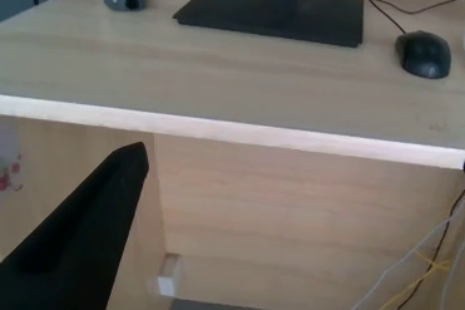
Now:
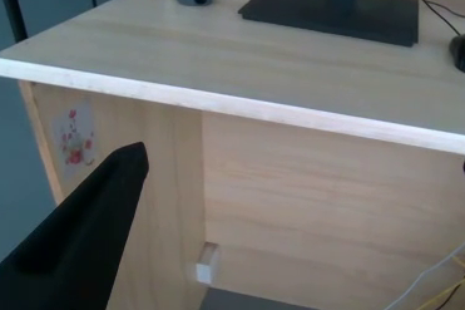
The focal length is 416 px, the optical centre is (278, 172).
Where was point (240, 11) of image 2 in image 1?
[175, 16]
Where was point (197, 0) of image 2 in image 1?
[128, 5]
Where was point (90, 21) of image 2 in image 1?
[5, 33]
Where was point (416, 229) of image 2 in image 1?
[378, 225]
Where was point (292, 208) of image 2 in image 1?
[253, 213]
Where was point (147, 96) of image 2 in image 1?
[66, 117]
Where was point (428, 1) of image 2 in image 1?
out of view
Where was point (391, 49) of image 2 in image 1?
[336, 51]
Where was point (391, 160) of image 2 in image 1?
[349, 158]
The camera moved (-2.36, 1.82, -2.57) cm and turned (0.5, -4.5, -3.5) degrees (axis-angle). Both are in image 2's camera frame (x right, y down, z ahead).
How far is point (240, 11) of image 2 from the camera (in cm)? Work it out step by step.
Same point in image 1: (175, 16)
Lens distortion: small
Without the rotation = (175, 16) rotated by (-0.5, 4.5, 3.5) degrees = (219, 18)
Disparity in x = 219 - 240 = -21 px
Pixels from centre = 219 - 278 = -59 px
Depth = (focal length · move right - pixels from centre · move ahead) / disparity = (416 · (-2.36) - (-59) · (-2.57)) / (-21) = (-981.76 - 151.63) / (-21) = -1133.39 / (-21) = 54.0 cm
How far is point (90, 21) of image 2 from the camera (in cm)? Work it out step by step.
Same point in image 1: (5, 33)
Lens distortion: small
Without the rotation = (5, 33) rotated by (-0.5, 4.5, 3.5) degrees = (58, 29)
Disparity in x = 58 - 90 = -32 px
Pixels from centre = 58 - 278 = -220 px
Depth = (focal length · move right - pixels from centre · move ahead) / disparity = (416 · (-2.36) - (-220) · (-2.57)) / (-32) = (-981.76 - 565.4) / (-32) = -1547.16 / (-32) = 48.3 cm
